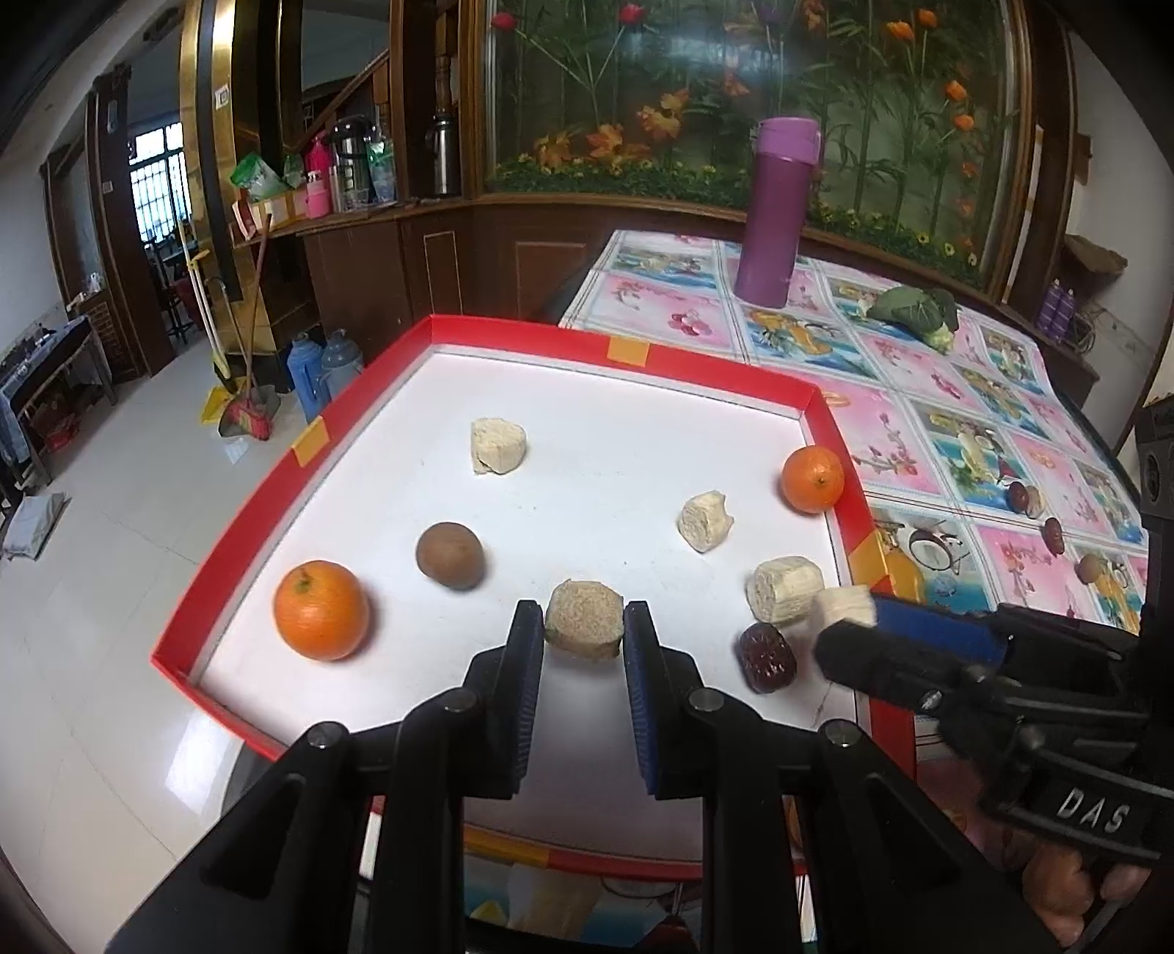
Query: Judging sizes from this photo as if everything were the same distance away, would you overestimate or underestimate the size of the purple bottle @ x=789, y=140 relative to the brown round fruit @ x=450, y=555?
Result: underestimate
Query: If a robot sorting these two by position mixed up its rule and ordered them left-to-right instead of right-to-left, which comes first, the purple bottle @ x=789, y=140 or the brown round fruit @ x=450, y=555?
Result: the brown round fruit
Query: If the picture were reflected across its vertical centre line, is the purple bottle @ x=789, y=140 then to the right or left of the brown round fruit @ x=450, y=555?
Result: left
